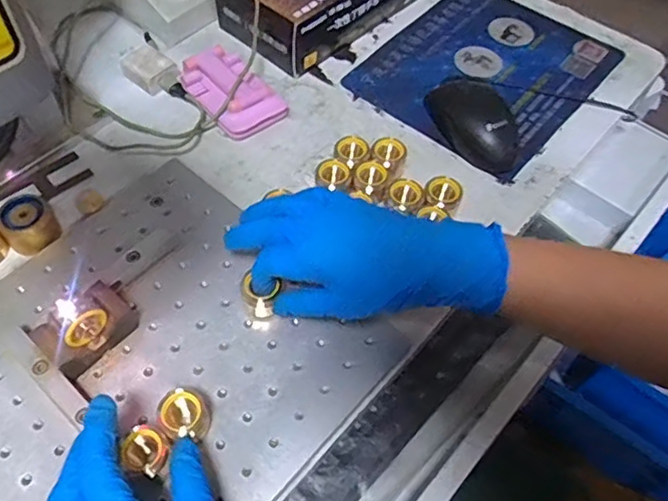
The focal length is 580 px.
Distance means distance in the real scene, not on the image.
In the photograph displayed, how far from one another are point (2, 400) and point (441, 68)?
0.498m

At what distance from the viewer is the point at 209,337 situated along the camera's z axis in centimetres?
42.4

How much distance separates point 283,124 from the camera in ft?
1.826

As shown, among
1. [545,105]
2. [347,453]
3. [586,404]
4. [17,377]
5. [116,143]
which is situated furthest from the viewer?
[586,404]

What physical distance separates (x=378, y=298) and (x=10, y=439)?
0.261 m

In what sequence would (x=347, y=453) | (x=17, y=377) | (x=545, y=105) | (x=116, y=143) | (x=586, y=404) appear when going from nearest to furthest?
(x=17, y=377)
(x=347, y=453)
(x=116, y=143)
(x=545, y=105)
(x=586, y=404)

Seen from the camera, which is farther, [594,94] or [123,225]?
[594,94]

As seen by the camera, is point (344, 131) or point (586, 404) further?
point (586, 404)

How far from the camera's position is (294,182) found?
0.518 m

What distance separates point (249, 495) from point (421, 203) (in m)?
0.259

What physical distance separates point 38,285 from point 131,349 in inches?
3.77

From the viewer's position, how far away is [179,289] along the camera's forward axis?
17.51 inches

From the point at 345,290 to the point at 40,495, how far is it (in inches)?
9.21

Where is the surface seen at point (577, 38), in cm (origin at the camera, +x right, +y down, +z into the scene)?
(26.3, -23.0, 65.1)

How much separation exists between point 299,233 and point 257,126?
18.3cm

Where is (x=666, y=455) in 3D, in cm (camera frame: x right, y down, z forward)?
(34.0, 21.1, 62.3)

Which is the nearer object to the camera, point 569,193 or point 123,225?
point 123,225

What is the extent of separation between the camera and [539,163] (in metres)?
0.545

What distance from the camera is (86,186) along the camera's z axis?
1.643ft

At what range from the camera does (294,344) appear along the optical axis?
0.426 m

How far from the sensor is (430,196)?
486mm

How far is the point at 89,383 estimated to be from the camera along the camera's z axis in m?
0.401

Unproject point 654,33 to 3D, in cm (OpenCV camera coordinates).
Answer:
(58.8, -40.0, 111.9)
